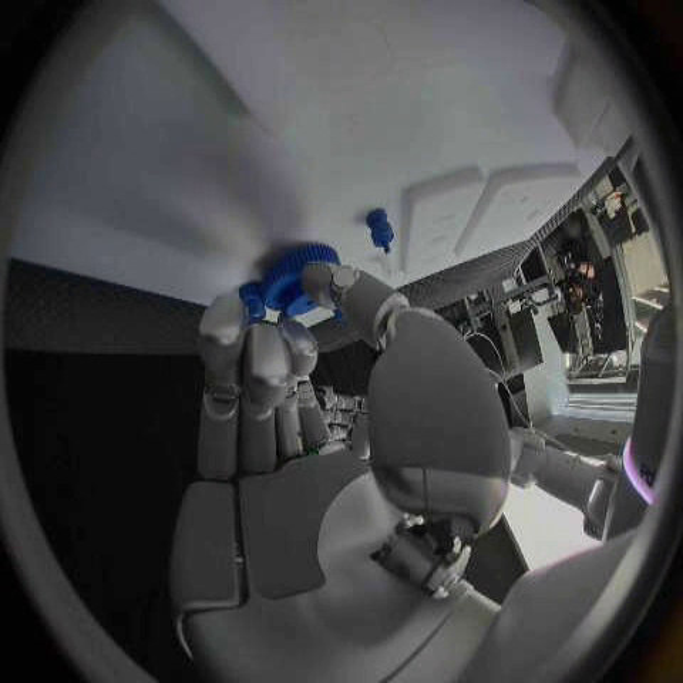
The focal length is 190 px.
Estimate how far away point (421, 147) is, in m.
0.066
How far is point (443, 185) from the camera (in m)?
0.087
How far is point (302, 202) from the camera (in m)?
0.085
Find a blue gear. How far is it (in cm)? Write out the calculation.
Location: (281, 288)
Edge pixels: (280, 310), (315, 243)
Apparent span = √((315 - 280)² + (310 - 243)²) = 76 px
Physical span ≈ 5.0 cm
Distance = focal length × physical span / apparent span = 190 × 5.0 / 76 = 12.5 cm
